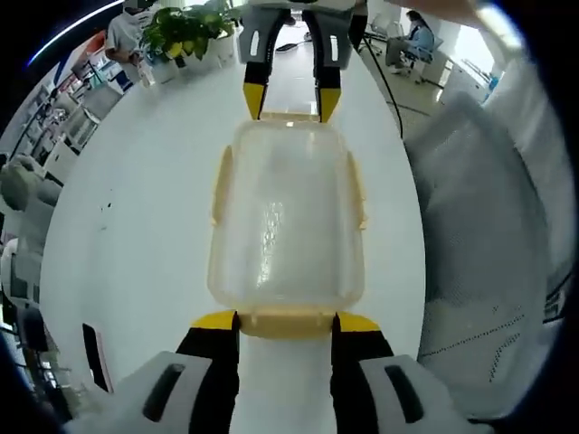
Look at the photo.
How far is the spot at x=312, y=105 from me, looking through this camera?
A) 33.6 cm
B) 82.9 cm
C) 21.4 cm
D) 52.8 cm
A
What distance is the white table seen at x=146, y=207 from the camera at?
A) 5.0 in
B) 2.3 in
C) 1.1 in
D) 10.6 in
D
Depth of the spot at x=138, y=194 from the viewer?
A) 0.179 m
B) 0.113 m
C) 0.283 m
C
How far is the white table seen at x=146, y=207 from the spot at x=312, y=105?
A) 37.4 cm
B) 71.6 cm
A
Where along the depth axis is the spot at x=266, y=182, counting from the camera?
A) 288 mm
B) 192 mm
B
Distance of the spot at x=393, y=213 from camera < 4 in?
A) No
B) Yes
A
